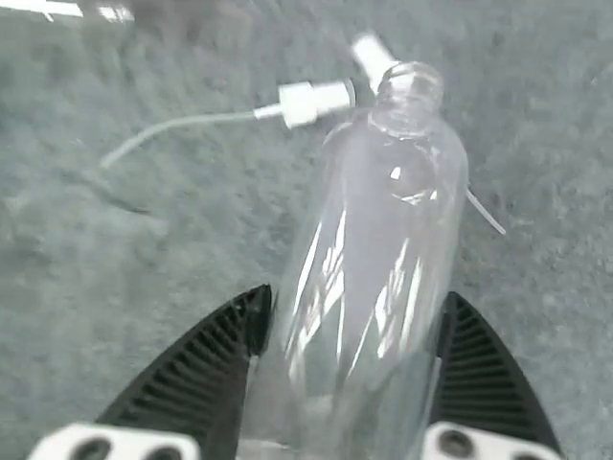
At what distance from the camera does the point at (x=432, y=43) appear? 11.6 inches
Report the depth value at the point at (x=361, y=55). 11.2 inches
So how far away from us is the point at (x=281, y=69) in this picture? 10.8 inches
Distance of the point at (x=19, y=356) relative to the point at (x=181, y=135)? 6.1 inches
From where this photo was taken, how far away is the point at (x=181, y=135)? 10.3 inches
